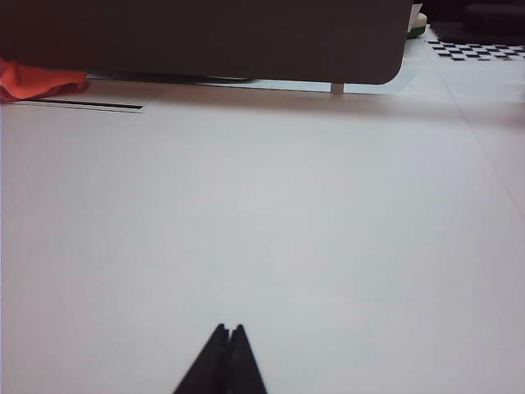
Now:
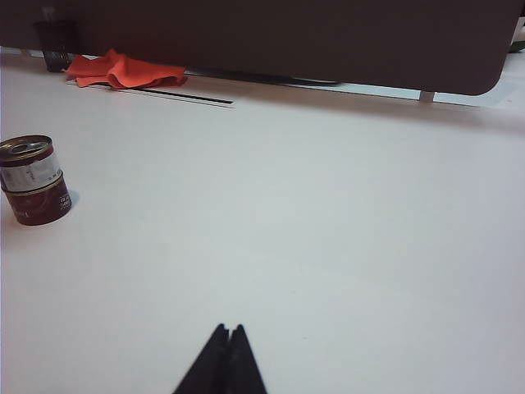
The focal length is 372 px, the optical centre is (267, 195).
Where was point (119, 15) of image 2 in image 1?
[3, 19]
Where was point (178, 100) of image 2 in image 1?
[82, 109]
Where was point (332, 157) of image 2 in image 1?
[251, 158]
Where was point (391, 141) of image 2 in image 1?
[307, 136]
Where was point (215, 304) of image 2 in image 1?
[134, 339]
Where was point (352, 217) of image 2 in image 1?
[274, 219]
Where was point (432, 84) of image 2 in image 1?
[341, 76]
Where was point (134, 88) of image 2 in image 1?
[29, 99]
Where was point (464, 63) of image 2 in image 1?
[367, 54]
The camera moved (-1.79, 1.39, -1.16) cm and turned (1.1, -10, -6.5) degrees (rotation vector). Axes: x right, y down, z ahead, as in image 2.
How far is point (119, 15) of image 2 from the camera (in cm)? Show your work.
Match in image 1: (3, 19)
Lens distortion: small
With the camera's turn undone = (3, 19) rotated by (-1.1, 10, 6.5) degrees = (111, 21)
Disparity in x = 111 - 119 = -8 px, too small to triangulate
Depth: about 80.0 cm
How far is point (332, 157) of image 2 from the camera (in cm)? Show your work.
Match in image 1: (251, 158)
Lens distortion: small
With the camera's turn undone = (251, 158) rotated by (-1.1, 10, 6.5) degrees = (320, 167)
Disparity in x = 320 - 332 = -12 px
Pixels from centre = 320 - 267 = 53 px
Depth = (focal length * move right - pixels from centre * move ahead) / disparity = (372 * (-1.79) - 53 * (-1.16)) / (-12) = (-665.88 - (-61.48)) / (-12) = -604.4 / (-12) = 50.4 cm
